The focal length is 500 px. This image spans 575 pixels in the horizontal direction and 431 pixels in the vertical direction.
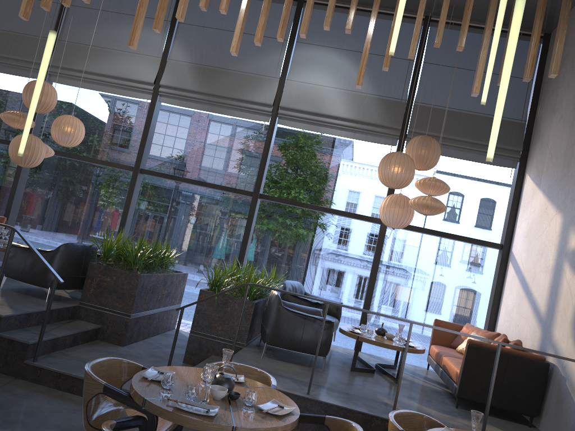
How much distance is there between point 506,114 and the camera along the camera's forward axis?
760cm

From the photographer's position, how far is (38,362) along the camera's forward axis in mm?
4817

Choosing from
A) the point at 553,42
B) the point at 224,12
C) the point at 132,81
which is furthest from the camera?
the point at 132,81

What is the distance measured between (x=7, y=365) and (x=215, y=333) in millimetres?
2177

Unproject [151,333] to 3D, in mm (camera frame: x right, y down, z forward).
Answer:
(-1887, 1637, 6930)

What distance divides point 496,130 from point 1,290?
228 inches

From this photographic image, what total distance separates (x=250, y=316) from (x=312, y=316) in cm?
82

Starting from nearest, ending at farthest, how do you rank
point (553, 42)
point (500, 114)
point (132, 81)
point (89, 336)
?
1. point (500, 114)
2. point (89, 336)
3. point (553, 42)
4. point (132, 81)

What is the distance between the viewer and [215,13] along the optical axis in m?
8.39

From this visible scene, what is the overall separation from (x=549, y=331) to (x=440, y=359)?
142cm

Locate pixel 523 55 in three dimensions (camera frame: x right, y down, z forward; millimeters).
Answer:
(3629, -2461, 7671)

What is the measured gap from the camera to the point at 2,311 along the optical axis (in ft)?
16.4

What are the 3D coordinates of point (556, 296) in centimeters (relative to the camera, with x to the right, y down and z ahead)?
(292, 87, 540)

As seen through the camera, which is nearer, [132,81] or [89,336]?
[89,336]

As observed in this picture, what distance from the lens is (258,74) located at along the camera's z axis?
8.17 meters

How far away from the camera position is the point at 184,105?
8293 mm

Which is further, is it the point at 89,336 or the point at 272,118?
the point at 272,118

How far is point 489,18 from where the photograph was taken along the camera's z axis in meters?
4.99

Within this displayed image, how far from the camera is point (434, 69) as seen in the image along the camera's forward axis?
7.82 metres

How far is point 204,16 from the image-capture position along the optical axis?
841 cm

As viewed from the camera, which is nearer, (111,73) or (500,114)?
(500,114)

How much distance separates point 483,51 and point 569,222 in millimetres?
2128

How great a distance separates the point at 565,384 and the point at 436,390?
5.04ft
